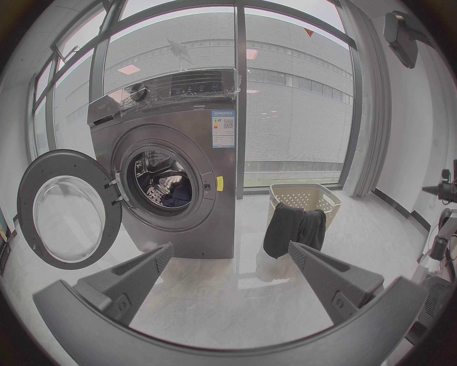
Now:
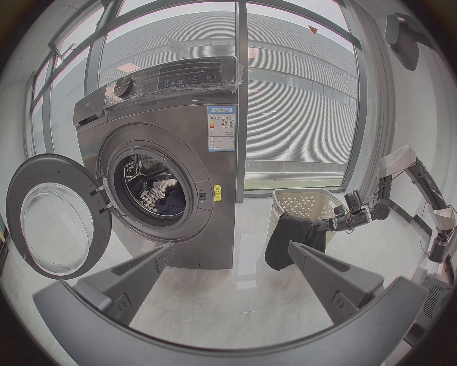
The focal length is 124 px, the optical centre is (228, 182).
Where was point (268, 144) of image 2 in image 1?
[266, 143]
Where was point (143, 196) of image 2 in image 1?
[149, 192]
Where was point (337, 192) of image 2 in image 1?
[334, 189]
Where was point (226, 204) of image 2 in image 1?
[227, 196]
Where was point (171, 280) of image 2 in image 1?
[176, 270]
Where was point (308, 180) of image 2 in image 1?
[306, 178]
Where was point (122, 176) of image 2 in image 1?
[133, 171]
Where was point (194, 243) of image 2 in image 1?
[198, 232]
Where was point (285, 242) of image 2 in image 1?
[281, 232]
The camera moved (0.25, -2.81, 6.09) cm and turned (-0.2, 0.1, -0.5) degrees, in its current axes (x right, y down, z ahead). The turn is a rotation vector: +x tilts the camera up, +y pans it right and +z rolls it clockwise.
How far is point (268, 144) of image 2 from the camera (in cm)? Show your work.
Match in image 1: (266, 143)
Lens distortion: small
Corrected for the turn = (266, 143) rotated by (0.2, -0.1, 0.5) degrees = (266, 143)
Shift in x = 266 - 268 = -2 px, too small to triangulate
Depth by eye ≈ 107.2 cm
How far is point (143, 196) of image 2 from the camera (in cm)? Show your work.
Match in image 1: (149, 192)
Lens distortion: too large to triangulate
Depth by eye ≈ 62.9 cm
